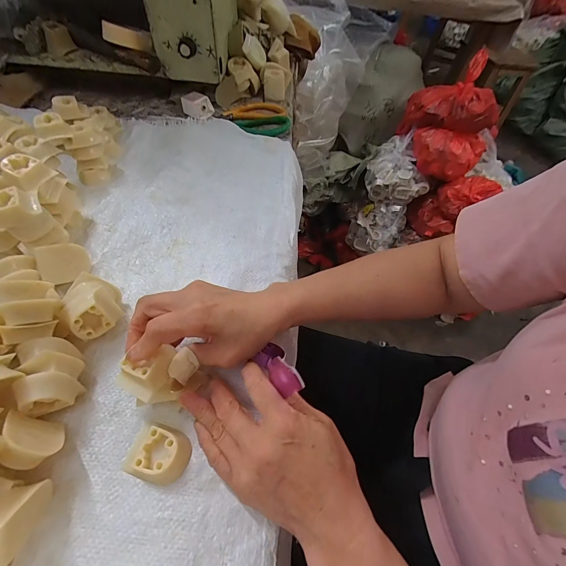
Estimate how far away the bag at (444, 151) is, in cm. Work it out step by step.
Edges: (412, 148), (486, 148)
Actual size ~ 24.1 cm
Size in the image = 486 - 412 = 74 px
Focal length ~ 310 px
Distance = focal length * actual size / size in the image = 310 * 24.1 / 74 = 101.0 cm
